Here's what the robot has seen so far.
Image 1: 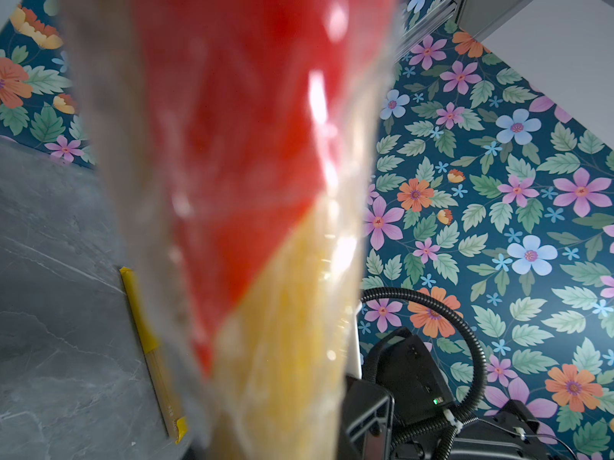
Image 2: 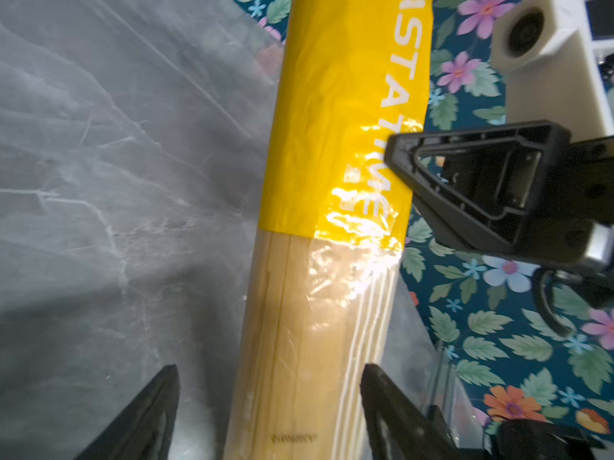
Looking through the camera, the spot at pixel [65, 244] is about 0.126 metres away.
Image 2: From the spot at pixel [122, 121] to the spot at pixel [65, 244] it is 0.105 metres.
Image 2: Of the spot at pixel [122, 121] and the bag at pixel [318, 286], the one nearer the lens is the bag at pixel [318, 286].
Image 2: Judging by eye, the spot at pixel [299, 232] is 0.123 metres from the camera.
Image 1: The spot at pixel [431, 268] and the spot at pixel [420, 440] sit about 0.699 metres from each other.
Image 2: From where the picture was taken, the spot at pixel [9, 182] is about 0.115 metres away.
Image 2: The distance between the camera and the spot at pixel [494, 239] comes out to 0.142 metres.
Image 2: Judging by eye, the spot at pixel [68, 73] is 0.163 metres from the camera.
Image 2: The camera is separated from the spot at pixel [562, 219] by 0.138 metres.
